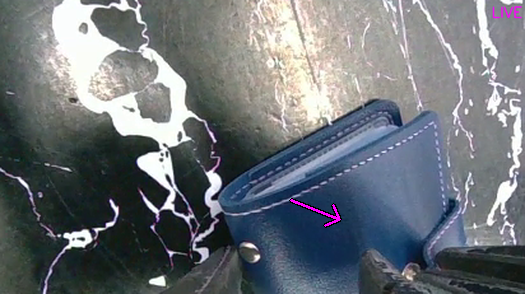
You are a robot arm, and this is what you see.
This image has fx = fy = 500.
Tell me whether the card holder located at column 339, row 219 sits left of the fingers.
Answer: nope
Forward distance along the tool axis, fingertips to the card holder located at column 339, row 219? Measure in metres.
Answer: 0.009
